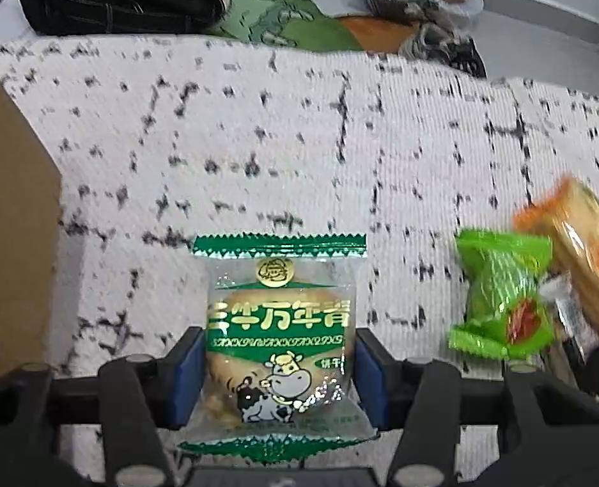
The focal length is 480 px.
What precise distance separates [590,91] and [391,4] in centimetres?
58.7

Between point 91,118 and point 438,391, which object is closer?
point 438,391

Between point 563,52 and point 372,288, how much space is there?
4.144 ft

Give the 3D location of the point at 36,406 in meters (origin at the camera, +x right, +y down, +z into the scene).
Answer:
(-0.047, 0.030, 0.072)

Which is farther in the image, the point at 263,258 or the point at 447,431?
the point at 263,258

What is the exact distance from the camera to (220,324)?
142mm

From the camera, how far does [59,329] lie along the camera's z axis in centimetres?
17.9

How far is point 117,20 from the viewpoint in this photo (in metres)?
0.703

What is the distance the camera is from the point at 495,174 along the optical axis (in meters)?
0.227

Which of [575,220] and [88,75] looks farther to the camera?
[88,75]

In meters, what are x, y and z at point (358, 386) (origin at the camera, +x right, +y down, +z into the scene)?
(0.017, 0.040, 0.128)

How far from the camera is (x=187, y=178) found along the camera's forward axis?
219mm

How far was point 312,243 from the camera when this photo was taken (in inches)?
6.21

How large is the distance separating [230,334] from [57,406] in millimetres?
64

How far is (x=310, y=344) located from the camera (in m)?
0.139

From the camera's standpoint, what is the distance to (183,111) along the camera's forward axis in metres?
0.230

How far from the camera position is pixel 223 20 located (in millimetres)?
953

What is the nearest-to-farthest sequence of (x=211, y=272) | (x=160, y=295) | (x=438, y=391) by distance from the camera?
(x=438, y=391)
(x=211, y=272)
(x=160, y=295)

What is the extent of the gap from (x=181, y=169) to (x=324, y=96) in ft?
0.275

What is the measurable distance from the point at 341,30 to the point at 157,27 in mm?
413

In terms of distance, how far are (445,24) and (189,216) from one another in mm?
1011

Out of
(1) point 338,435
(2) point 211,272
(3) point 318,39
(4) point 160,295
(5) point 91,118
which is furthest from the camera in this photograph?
(3) point 318,39

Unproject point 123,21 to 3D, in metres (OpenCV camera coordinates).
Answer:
(-0.301, -0.380, 0.711)
